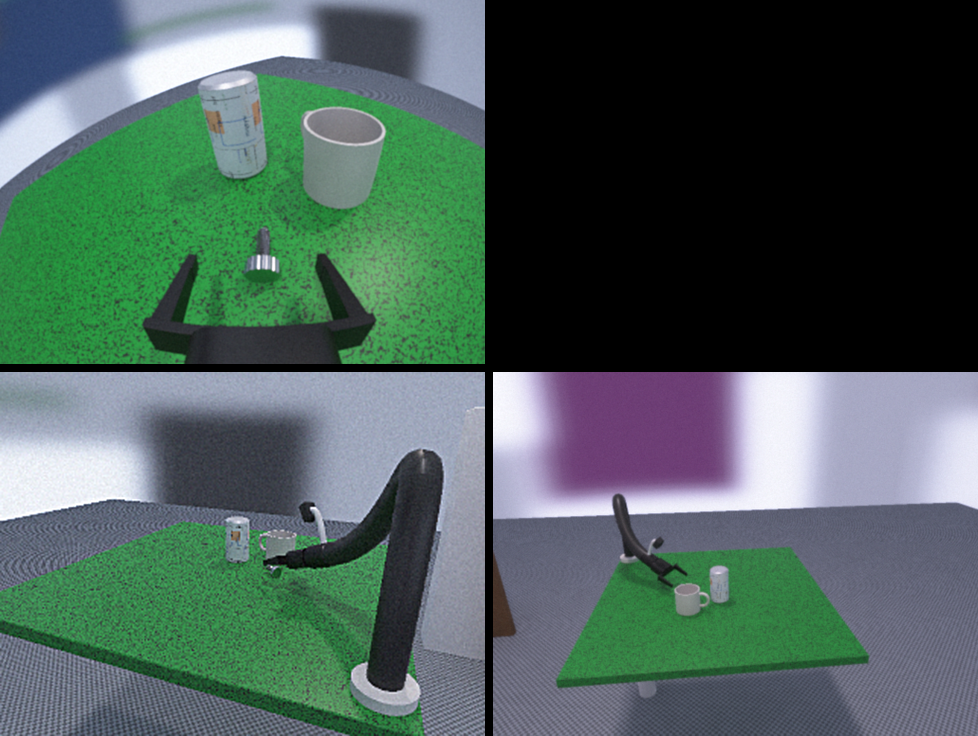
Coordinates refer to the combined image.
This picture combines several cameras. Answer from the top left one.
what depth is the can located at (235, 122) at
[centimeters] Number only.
22
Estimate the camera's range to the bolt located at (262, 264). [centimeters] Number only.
15
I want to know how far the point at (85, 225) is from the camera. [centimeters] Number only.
25
